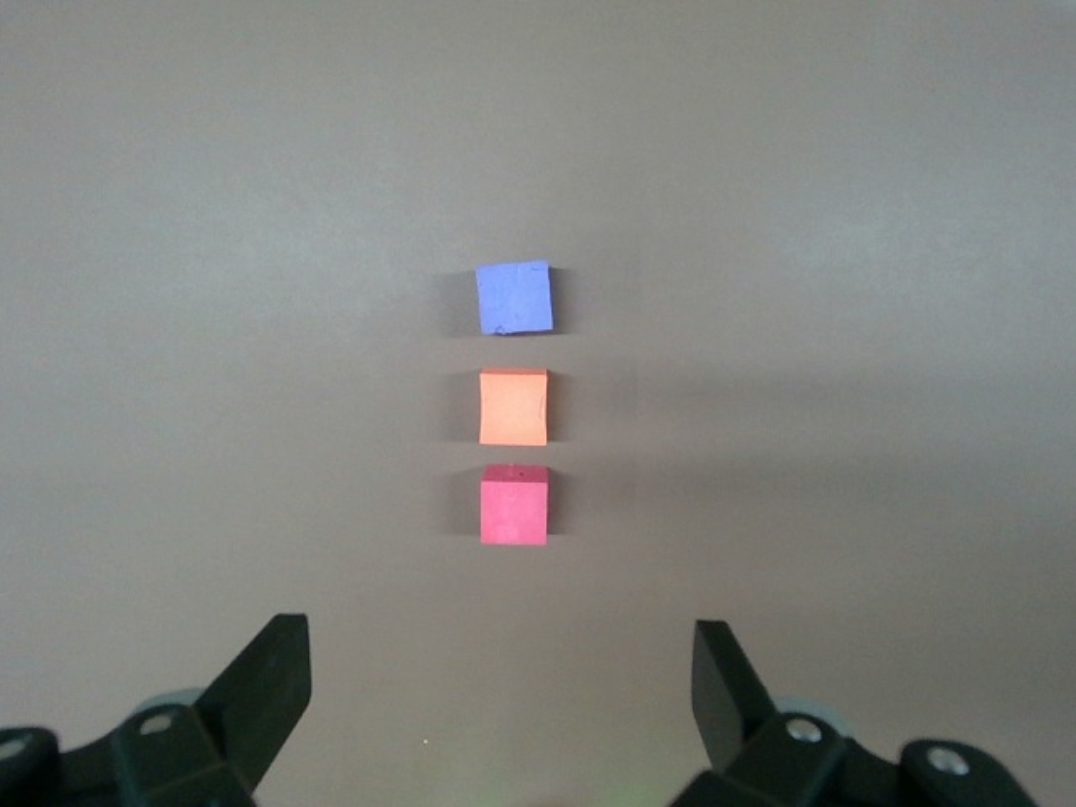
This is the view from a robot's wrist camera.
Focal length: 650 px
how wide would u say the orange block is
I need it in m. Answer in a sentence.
I'd say 0.057 m.
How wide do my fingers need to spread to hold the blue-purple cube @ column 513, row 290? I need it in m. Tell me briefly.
About 0.060 m, judging by the image.
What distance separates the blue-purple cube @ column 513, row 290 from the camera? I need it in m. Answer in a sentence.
The depth is 0.558 m.
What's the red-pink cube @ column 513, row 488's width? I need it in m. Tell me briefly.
About 0.059 m, judging by the image.
